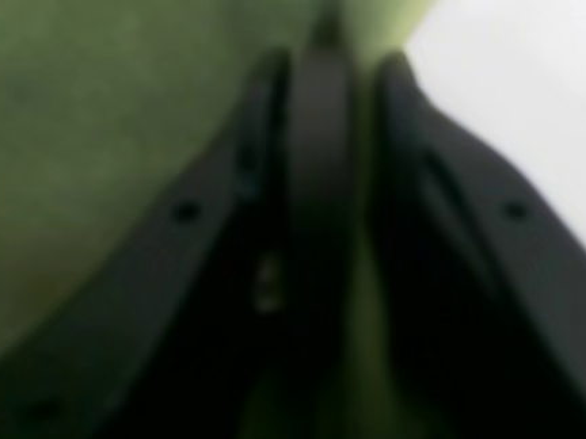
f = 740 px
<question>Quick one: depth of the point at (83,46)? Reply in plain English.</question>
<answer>Close to 12.4 centimeters.</answer>
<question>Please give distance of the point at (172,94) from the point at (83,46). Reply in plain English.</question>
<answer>approx 1.7 centimeters</answer>
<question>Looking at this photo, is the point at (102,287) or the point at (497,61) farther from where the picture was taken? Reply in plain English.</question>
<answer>The point at (497,61) is further away.</answer>
